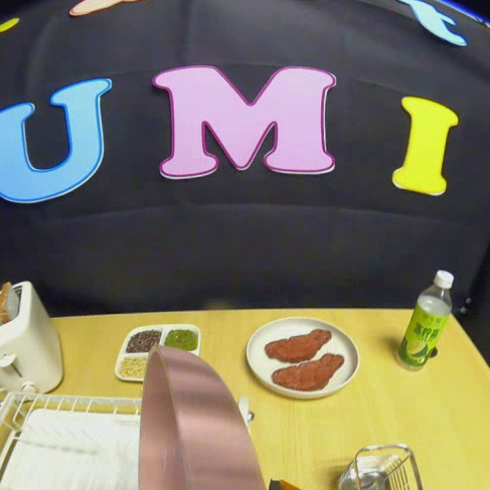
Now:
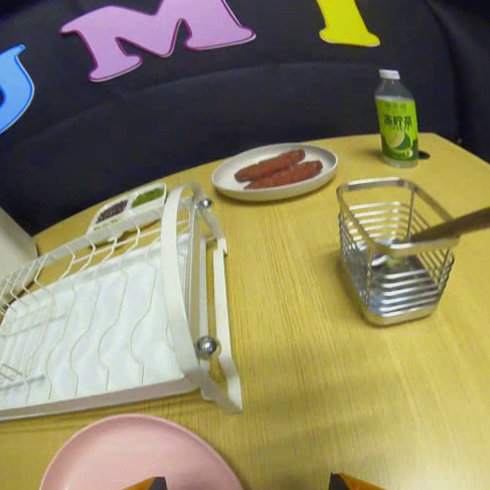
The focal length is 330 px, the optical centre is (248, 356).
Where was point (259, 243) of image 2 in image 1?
[276, 439]
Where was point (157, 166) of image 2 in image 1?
[193, 290]
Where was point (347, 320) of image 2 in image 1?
out of view
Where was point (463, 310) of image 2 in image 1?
out of view
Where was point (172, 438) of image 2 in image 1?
out of view
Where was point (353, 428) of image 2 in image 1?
out of view
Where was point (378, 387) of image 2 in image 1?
out of view
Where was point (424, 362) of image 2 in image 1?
out of view
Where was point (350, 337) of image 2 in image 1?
out of view
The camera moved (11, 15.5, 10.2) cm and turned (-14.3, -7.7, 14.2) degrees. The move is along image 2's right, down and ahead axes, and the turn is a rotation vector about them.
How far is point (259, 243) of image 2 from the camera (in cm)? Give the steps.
Same point in image 1: (276, 439)
Lens distortion: too large to triangulate
Estimated depth ≈ 37.2 cm
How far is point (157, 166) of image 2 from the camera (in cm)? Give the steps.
Same point in image 1: (193, 290)
Lens distortion: too large to triangulate
Estimated depth ≈ 58.3 cm
